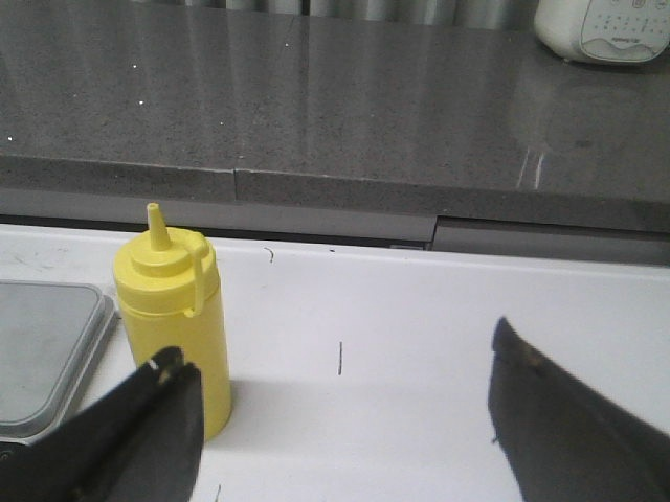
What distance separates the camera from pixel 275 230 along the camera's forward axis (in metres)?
0.597

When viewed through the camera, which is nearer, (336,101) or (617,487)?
(617,487)

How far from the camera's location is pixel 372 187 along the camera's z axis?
54.5 cm

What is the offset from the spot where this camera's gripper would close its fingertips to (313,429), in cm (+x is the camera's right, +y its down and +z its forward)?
(-1.8, 11.9, 29.3)

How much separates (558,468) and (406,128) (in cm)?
59.3

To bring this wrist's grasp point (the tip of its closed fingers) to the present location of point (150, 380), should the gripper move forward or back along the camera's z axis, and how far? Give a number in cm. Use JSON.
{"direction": "back", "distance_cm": 2.2}

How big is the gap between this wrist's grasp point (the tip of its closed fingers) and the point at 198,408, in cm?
3.3

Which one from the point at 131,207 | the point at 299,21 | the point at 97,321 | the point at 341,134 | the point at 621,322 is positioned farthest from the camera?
the point at 299,21

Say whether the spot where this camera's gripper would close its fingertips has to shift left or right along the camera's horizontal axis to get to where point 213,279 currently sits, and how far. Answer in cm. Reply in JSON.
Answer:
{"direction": "left", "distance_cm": 7.6}

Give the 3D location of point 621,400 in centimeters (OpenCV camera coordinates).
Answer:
(25.0, 13.9, 45.0)

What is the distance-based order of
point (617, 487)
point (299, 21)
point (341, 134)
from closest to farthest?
point (617, 487), point (341, 134), point (299, 21)

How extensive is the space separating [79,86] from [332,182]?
1.273ft

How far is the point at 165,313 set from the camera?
30.3 cm

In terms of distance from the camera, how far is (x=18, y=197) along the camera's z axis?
57.4 centimetres

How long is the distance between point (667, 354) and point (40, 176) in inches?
25.73

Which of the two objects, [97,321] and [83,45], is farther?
[83,45]

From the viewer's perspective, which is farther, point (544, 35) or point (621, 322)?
point (544, 35)

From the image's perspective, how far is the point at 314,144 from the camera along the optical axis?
1.951ft

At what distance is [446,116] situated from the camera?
68.5 centimetres

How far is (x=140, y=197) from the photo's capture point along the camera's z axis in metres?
0.563

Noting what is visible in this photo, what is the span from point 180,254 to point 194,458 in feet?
0.675

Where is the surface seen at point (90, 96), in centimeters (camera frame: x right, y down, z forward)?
(-30.7, -18.1, 66.2)

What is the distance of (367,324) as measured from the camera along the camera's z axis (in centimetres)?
50.4

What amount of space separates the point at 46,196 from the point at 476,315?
0.479 meters

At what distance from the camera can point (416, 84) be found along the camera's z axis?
77.4cm

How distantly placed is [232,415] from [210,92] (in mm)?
450

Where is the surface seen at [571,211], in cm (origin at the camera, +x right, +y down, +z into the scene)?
(25.5, -2.9, 55.4)
